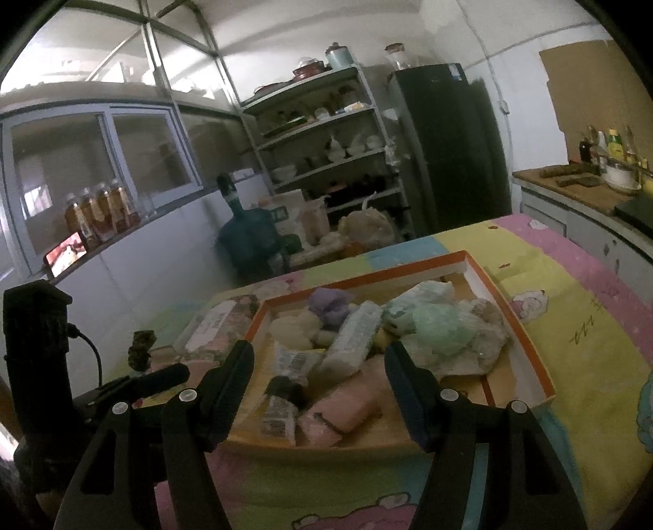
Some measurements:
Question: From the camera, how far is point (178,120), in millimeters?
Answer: Its depth is about 995 millimeters.

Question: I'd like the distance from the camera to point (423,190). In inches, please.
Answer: Somewhere near 71.8 inches.

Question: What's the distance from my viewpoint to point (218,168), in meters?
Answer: Approximately 1.391 meters.

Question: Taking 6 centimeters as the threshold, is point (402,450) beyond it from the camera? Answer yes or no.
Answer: yes

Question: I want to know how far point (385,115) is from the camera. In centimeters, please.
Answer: It's about 176.0 centimeters away.

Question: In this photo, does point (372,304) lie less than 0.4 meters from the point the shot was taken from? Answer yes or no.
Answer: yes

